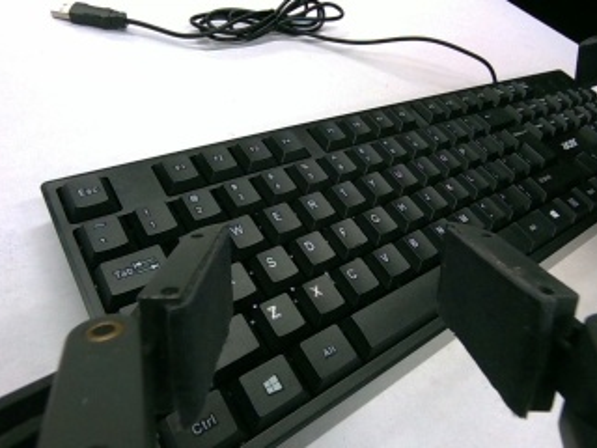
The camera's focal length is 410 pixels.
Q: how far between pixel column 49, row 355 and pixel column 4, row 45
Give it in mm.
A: I get 201 mm.
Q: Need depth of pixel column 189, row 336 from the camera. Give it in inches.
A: Roughly 2.8 in.
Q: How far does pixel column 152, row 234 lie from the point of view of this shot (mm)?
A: That's 155 mm.
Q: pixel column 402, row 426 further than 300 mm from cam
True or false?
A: false
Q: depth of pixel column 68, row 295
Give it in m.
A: Close to 0.155 m.
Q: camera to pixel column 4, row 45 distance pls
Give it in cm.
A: About 24.0 cm from the camera.
